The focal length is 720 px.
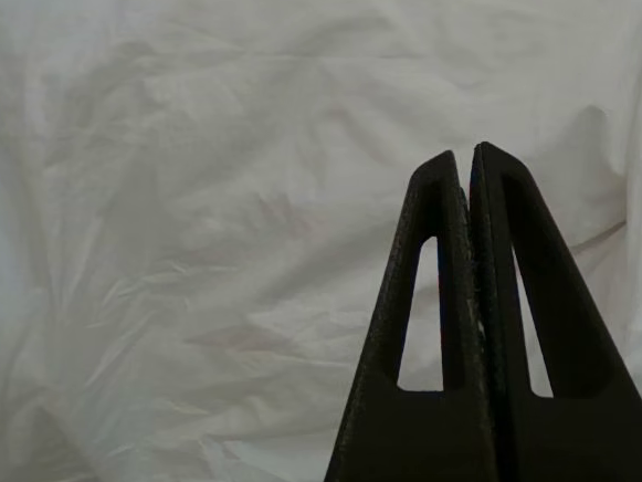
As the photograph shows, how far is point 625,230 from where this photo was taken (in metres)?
0.37

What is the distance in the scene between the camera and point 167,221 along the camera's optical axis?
0.46m

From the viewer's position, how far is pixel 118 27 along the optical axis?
1.450 ft

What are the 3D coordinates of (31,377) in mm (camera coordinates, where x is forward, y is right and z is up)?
(502, -188, -89)

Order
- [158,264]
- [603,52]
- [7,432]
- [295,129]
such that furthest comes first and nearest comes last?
[7,432], [158,264], [295,129], [603,52]

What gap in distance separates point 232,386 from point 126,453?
0.10m

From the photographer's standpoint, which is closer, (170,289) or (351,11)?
(351,11)

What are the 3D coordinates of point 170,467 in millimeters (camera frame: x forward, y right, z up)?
(507, -99, -151)

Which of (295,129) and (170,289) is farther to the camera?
(170,289)

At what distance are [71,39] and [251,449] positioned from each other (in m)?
0.28

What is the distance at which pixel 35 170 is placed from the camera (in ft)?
1.52

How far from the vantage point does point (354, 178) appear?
41.3 centimetres

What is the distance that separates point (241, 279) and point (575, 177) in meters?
0.21

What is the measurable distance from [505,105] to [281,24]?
139 mm

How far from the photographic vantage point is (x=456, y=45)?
0.40m

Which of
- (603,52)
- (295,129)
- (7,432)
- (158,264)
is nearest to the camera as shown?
(603,52)

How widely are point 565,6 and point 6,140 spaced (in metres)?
0.36

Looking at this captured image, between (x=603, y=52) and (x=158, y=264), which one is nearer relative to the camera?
(x=603, y=52)

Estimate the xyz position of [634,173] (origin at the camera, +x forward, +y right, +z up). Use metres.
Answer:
(0.372, 0.171, 0.037)

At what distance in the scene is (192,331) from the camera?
481 mm

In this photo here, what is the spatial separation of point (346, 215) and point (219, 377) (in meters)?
0.14

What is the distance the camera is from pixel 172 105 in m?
0.44

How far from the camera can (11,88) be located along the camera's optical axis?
464 millimetres
